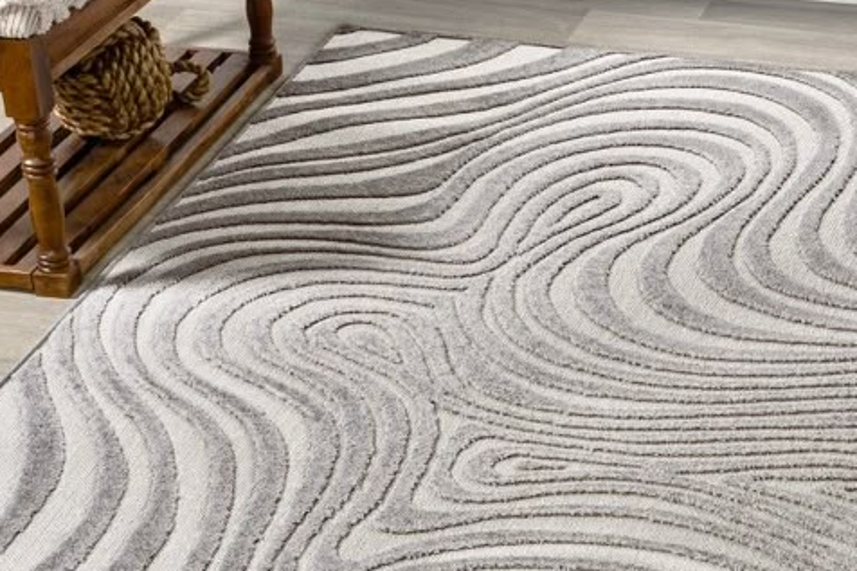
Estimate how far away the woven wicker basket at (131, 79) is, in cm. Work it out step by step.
Endpoints: (60, 123), (161, 39)
Physical span ≈ 20.6 cm
Span in the image = √((161 - 60)² + (123 - 39)²) = 131 px
Focal length ≈ 1830 px
Distance = focal length · physical span / span in the image = 1830 · 20.6 / 131 = 287.8 cm
